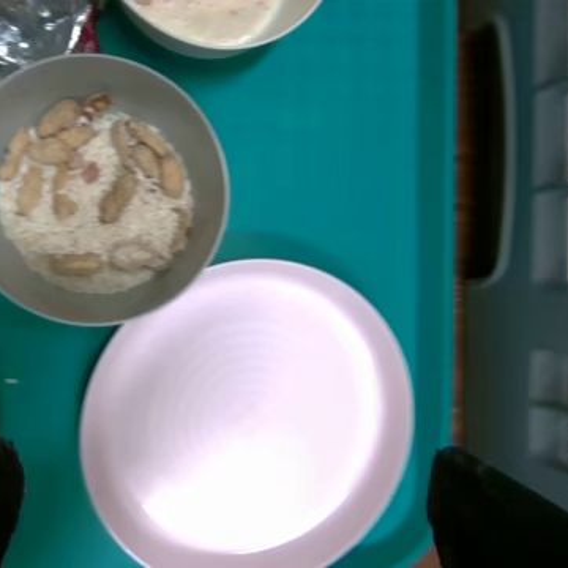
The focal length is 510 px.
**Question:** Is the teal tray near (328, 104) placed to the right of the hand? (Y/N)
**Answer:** Y

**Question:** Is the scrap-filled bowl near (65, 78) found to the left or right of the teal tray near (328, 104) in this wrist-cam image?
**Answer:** Left

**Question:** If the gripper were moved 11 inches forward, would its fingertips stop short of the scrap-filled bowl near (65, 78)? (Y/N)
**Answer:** N

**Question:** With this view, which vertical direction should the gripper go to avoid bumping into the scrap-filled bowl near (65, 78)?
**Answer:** Down

